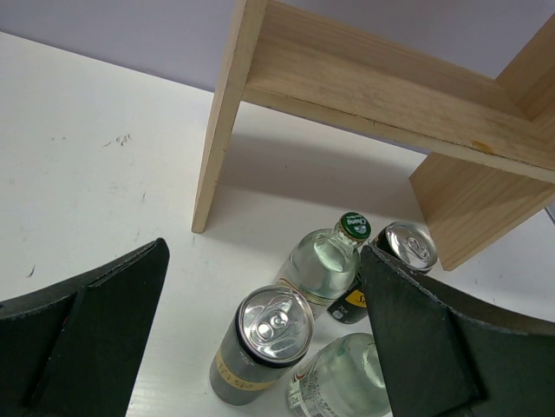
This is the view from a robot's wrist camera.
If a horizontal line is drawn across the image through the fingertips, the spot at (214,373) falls below it.
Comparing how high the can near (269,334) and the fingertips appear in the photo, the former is lower.
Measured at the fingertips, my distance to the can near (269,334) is 99 mm.
